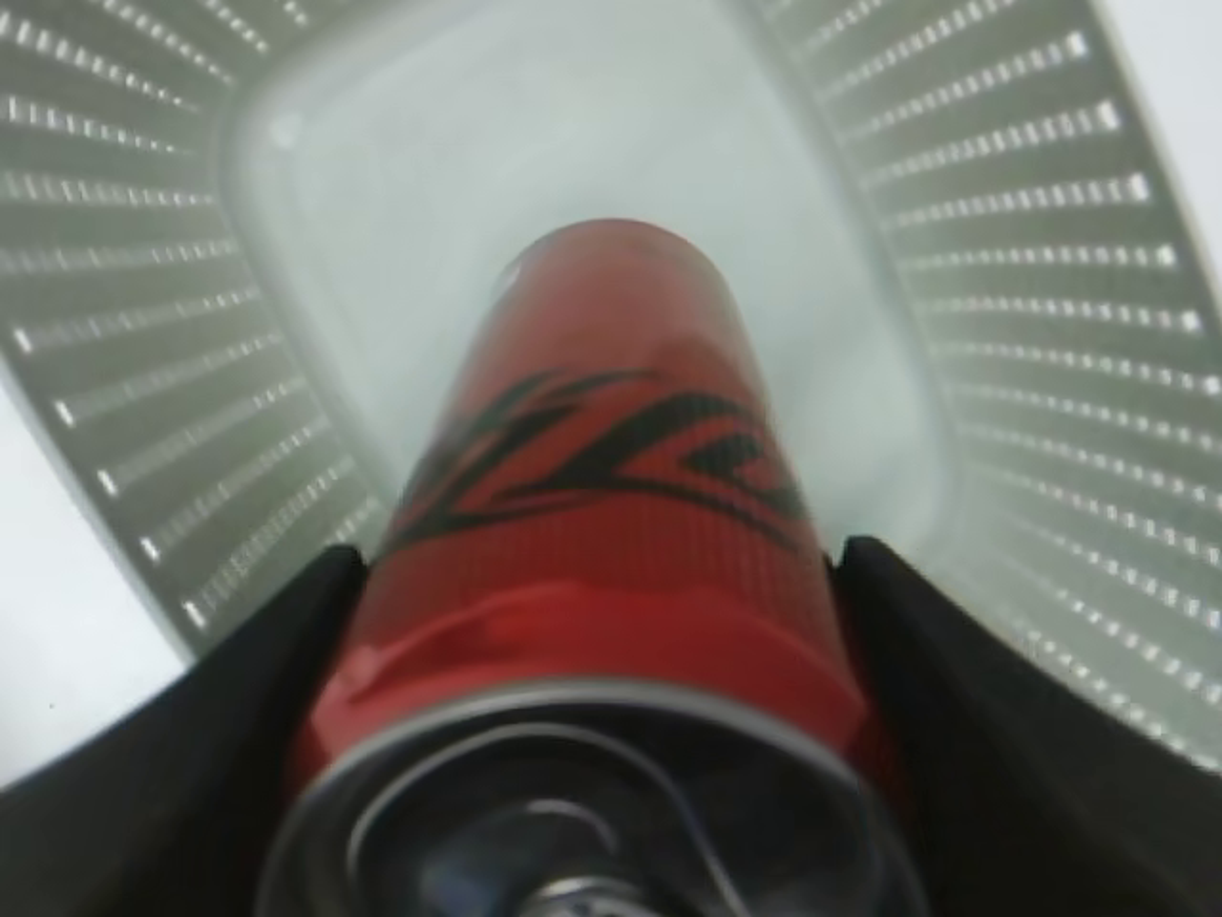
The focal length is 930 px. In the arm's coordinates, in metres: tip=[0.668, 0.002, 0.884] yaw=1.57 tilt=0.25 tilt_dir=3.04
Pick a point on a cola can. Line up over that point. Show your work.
Cola can: pixel (600, 478)
Spot straight below the gripper: (605, 620)
Error right in the picture ~ -0.002 m
Error up in the picture ~ 0.027 m
Picture right, in the arm's axes = (cos(yaw), sin(yaw)) = (cos(1.57), sin(1.57)) = (0.001, 1.000)
Picture up, in the arm's axes = (-sin(yaw), cos(yaw)) = (-1.000, 0.001)
Move = error right * picture right + error up * picture up = -0.002 * (0.001, 1.000) + 0.027 * (-1.000, 0.001) = (-0.027, -0.002) m
New position = tip + move = (0.668, 0.002) + (-0.027, -0.002) = (0.641, 0.000) m
Distance to move = sqrt((-0.027)**2 + (-0.002)**2) = 0.027 m
Already lined up (within 0.02 m)? 0.027 >= 0.02, so no
